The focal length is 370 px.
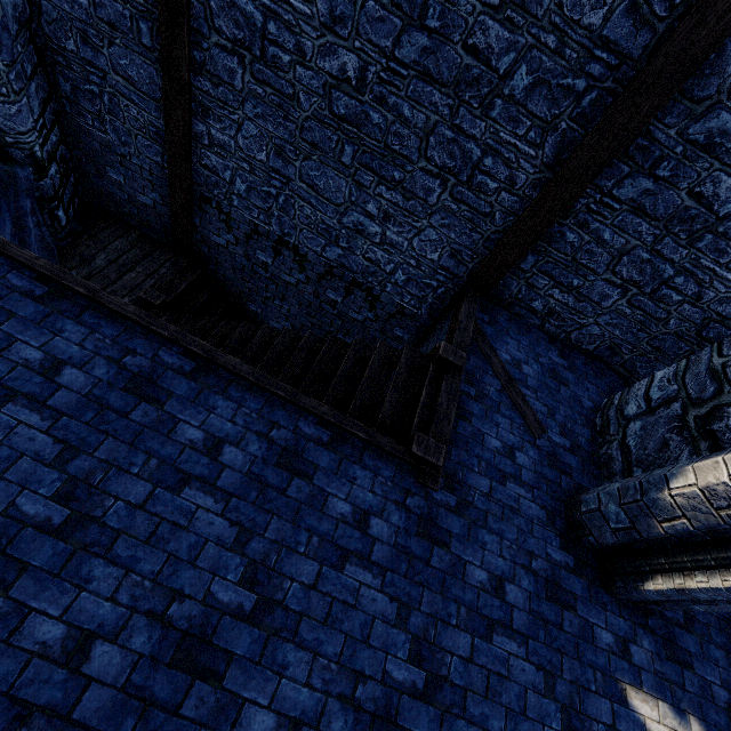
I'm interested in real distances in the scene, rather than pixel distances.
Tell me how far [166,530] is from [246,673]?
1.15 metres

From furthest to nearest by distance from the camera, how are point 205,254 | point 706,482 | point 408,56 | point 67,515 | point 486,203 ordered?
point 205,254
point 486,203
point 408,56
point 706,482
point 67,515

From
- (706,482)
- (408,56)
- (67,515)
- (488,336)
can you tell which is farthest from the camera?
(488,336)

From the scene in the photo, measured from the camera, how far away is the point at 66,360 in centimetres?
318

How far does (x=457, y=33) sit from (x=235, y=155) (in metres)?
3.47

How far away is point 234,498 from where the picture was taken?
3.10 metres

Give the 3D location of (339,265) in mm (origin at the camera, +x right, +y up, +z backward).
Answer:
(-457, 1777, -6500)

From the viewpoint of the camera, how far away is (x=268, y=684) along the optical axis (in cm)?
257

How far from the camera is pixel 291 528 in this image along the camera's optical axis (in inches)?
124

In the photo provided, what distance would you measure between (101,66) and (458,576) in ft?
26.5

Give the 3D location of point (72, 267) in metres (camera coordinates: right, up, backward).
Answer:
(-5.25, 1.75, -6.55)

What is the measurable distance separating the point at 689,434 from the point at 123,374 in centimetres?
583

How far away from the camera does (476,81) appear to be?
4.05 m

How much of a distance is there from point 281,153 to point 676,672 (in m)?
7.83

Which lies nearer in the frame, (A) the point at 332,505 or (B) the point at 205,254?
(A) the point at 332,505

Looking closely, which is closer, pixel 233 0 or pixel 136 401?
pixel 136 401

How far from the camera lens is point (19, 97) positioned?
485cm

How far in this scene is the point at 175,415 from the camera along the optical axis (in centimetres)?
327

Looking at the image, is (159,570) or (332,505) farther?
(332,505)

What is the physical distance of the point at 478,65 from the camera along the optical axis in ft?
13.0

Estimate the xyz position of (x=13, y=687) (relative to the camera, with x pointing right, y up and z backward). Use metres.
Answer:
(-2.07, -1.89, -2.15)

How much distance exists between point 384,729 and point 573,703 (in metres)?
1.83

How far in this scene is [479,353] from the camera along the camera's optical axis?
5.21m
